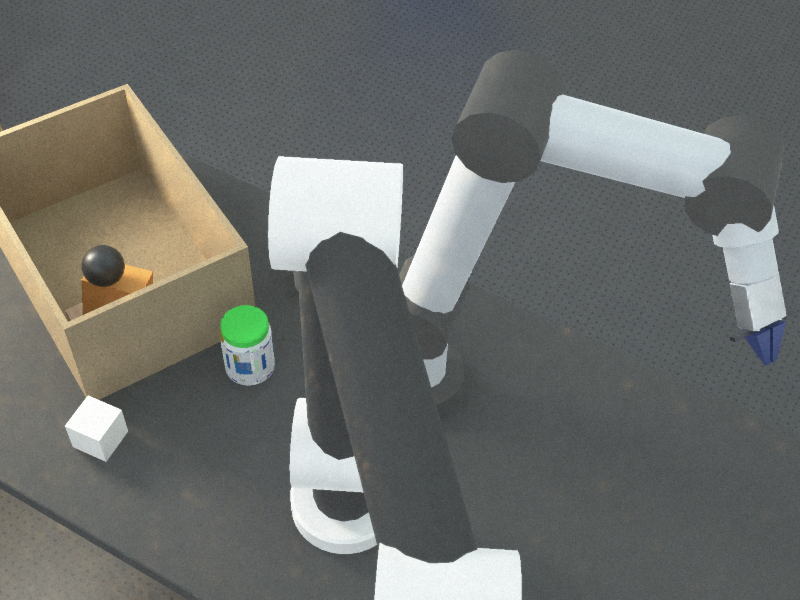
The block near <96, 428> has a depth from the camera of 1.5 m.
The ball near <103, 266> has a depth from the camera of 1.5 m.
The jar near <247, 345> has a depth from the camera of 1.5 m.
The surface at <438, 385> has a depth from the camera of 1.6 m.
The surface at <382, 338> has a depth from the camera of 1.0 m.
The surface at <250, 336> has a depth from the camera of 1.5 m.
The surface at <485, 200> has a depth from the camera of 1.2 m.
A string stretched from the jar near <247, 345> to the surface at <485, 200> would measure 0.4 m.
